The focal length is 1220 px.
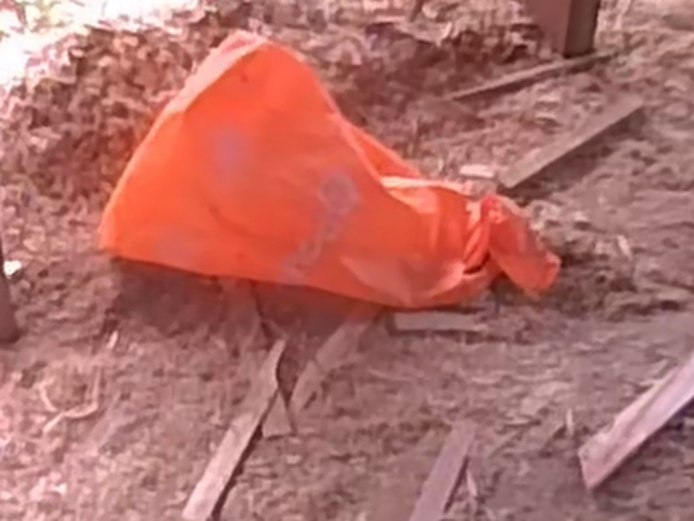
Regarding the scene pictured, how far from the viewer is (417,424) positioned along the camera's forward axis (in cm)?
113.2

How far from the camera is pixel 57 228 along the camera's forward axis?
128.5 cm

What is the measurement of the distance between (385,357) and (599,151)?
47.6 cm

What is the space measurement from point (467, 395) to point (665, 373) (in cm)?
19.1

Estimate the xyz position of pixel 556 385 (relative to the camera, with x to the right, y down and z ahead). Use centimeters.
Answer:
(20.2, 12.1, 118.7)

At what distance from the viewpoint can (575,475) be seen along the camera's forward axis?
3.531 ft

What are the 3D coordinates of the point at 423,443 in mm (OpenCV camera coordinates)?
(69, 167, 1107)

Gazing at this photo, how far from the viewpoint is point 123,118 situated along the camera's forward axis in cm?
132.8

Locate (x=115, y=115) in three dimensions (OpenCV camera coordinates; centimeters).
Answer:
(-25.2, -15.7, 132.5)

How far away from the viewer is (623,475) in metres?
1.075

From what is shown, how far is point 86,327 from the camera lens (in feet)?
3.936

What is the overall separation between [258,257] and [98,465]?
11.05 inches

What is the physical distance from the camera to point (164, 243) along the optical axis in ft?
4.017

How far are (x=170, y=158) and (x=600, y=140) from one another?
59.0 centimetres

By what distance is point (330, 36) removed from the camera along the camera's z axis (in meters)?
1.520

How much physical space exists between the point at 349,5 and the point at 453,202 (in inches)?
13.20

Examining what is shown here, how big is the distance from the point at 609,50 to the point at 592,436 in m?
0.742

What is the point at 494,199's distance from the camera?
4.478 ft
